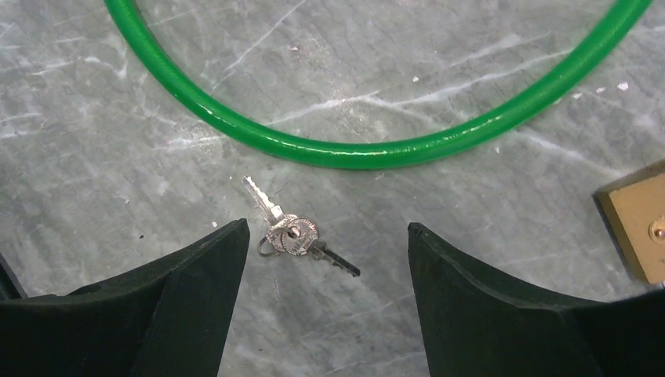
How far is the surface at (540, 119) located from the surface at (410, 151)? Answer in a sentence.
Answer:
I'd say 6.5cm.
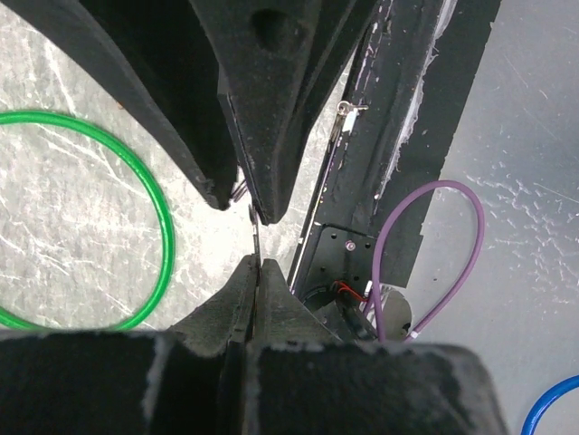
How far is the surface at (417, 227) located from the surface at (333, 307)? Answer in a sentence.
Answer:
I'd say 15.7cm.
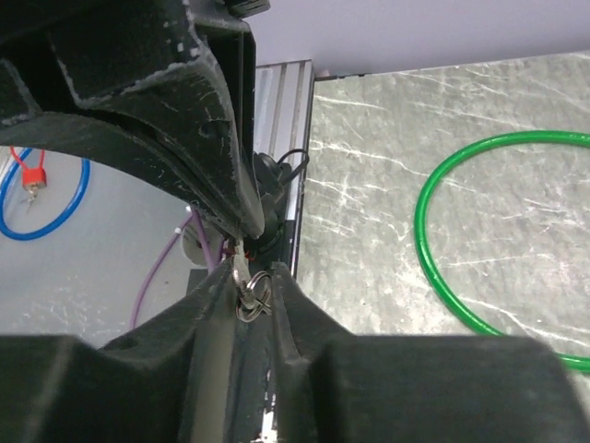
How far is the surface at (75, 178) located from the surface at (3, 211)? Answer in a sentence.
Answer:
I'd say 13.7cm.
